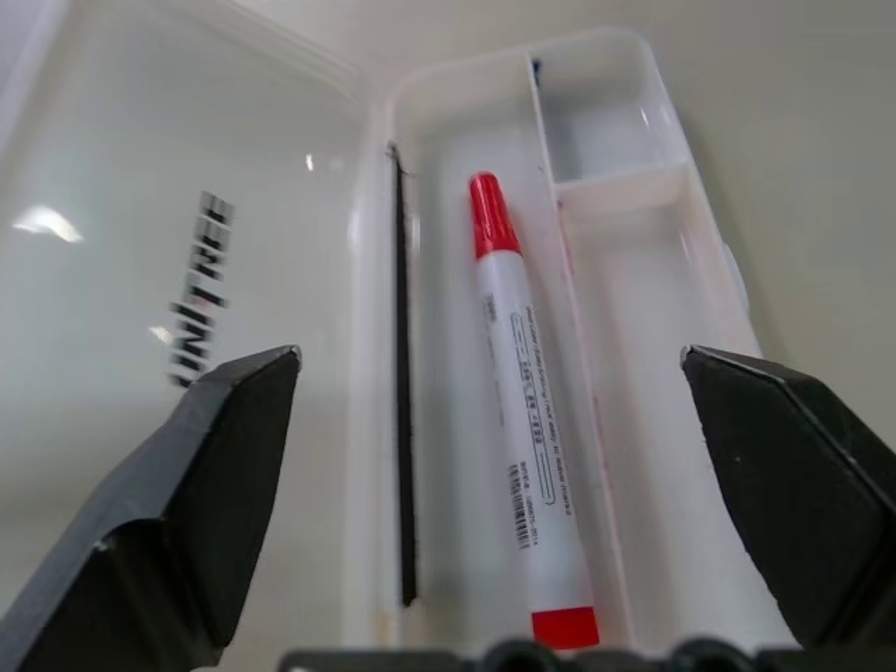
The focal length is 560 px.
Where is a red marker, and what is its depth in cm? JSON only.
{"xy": [562, 605], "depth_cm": 11.8}
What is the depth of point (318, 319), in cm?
14.3
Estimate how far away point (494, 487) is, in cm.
13.5
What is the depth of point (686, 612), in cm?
11.6
